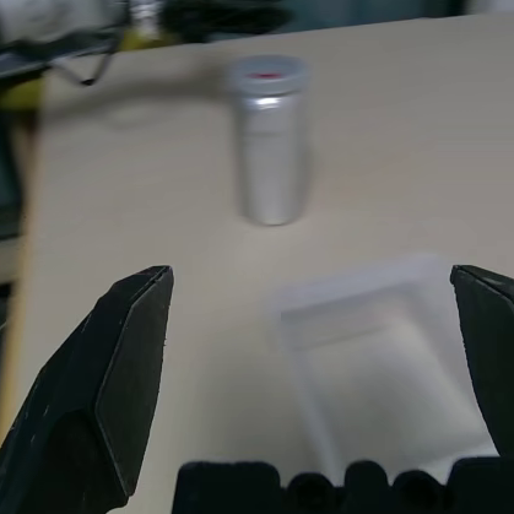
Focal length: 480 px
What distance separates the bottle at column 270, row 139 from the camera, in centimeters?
33.2
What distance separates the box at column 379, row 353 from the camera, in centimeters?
26.5
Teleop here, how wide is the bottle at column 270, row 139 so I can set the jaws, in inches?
2.0
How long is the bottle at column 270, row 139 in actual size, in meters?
0.120
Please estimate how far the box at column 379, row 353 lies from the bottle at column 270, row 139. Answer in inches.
6.4
